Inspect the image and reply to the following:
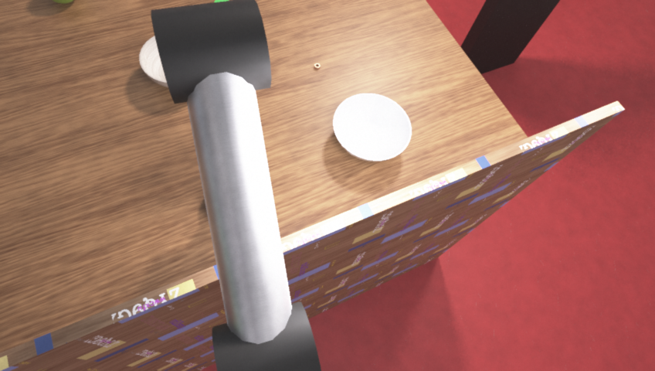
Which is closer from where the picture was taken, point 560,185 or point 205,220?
point 205,220

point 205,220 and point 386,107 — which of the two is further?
point 386,107

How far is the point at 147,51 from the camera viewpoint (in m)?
0.929

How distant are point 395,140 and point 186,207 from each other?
1.526 ft

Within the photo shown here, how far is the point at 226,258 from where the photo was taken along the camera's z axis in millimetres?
439

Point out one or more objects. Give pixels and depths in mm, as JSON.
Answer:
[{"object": "bowl", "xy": [371, 127], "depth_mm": 957}]

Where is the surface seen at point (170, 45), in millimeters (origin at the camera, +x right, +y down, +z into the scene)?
(-149, -132, 399)

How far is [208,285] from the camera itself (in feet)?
1.849

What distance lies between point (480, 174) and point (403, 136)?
0.243 m

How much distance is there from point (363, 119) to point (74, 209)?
2.030ft

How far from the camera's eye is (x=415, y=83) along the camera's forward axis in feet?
3.390

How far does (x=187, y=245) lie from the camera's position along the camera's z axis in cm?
79.6

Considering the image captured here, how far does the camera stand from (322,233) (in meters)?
0.605

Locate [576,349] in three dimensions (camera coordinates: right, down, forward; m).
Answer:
(0.926, 0.610, 1.561)

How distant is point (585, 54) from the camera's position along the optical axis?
2251mm

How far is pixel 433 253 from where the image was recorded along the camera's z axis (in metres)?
1.452

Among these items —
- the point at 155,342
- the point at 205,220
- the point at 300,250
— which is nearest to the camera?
the point at 300,250

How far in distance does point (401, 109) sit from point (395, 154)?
108 mm
